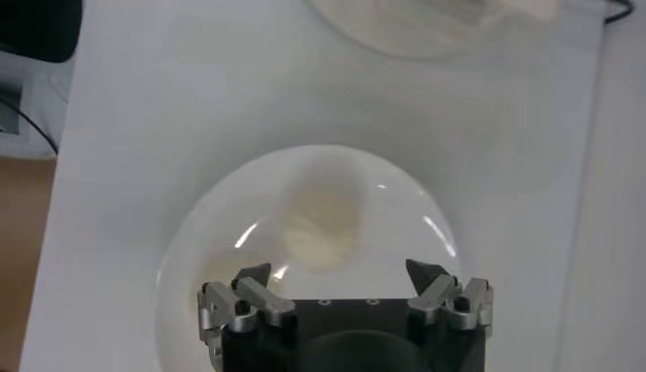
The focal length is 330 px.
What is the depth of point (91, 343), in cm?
29.6
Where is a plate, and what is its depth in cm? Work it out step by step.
Location: (222, 222)
Opposite edges: (156, 290), (428, 194)
Size in the image = √((428 - 156)² + (290 - 194)²) = 288 px
Real size ≈ 27.5 cm
Depth = focal length · real size / size in the image = 330 · 27.5 / 288 = 31.5 cm
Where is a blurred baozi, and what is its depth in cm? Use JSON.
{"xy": [321, 231], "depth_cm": 34.2}
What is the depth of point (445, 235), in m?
0.355
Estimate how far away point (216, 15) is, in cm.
31.8
